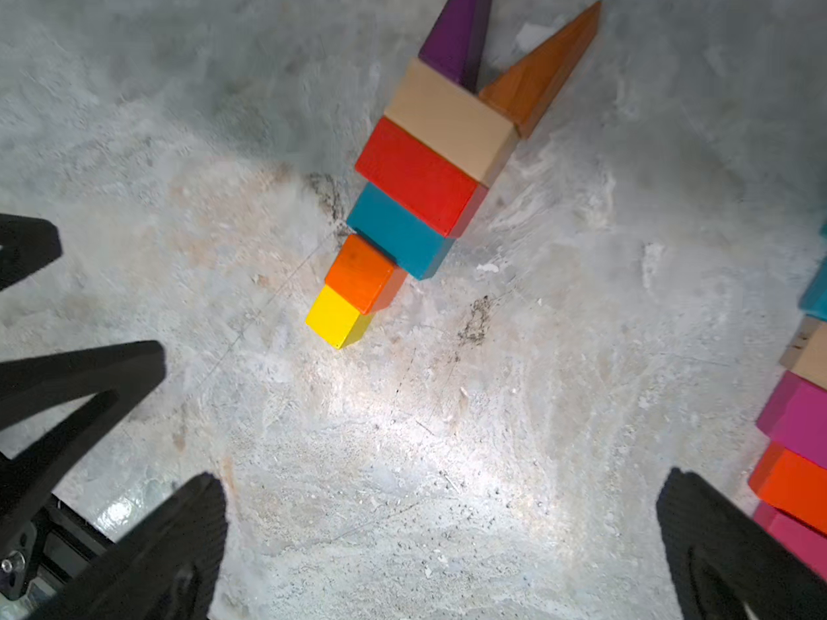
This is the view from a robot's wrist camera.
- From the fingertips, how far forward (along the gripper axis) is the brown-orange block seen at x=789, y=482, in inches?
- Around 3.0 in forward.
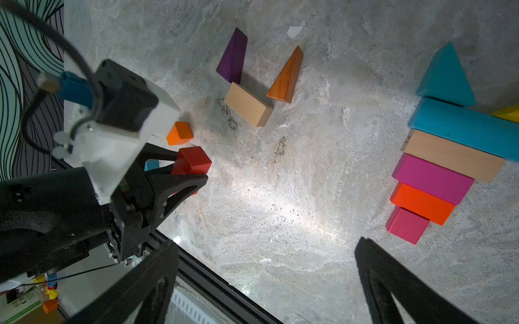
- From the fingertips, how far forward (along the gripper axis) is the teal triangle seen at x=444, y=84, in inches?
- Around 4.8 in forward.
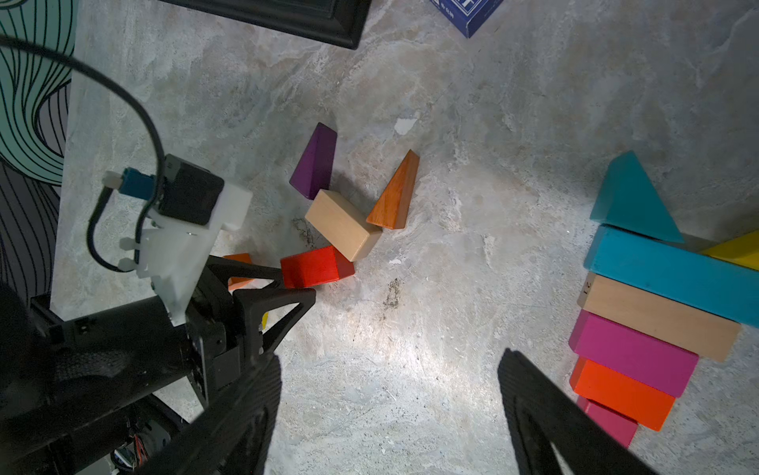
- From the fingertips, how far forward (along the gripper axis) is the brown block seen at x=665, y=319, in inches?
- Around 2.5 in forward.
